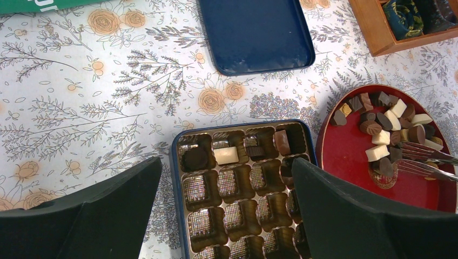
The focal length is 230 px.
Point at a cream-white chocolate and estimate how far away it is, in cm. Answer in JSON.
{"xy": [390, 115], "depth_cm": 42.1}
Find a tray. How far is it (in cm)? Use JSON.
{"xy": [239, 215], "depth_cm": 31.5}
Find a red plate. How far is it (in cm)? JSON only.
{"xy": [344, 143], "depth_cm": 39.4}
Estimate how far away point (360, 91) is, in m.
0.413
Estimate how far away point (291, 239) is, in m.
0.302
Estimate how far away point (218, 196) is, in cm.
30.3
